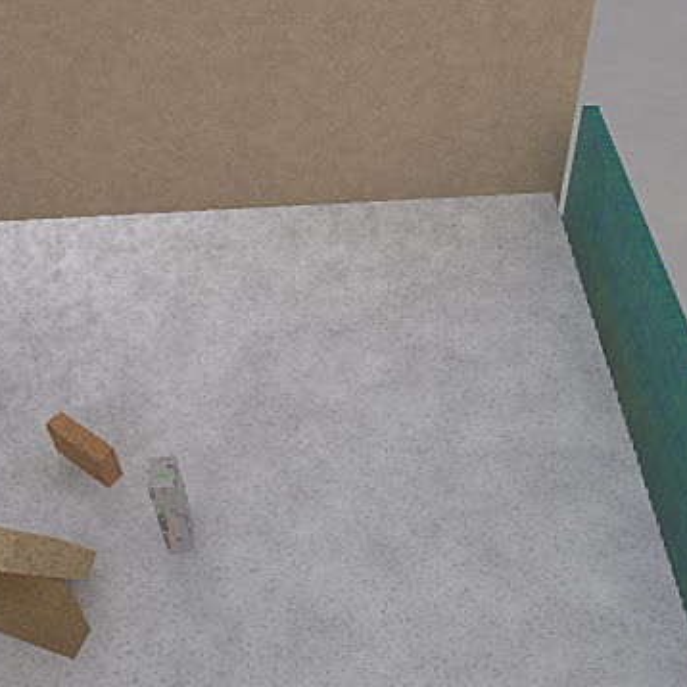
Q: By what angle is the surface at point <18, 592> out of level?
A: about 1 degree
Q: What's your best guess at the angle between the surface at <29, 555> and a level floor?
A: about 90 degrees
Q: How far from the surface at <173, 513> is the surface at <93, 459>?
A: about 13.6 cm
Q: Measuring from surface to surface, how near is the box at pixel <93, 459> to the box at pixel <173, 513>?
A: about 8.7 cm
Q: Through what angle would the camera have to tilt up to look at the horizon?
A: about 47 degrees
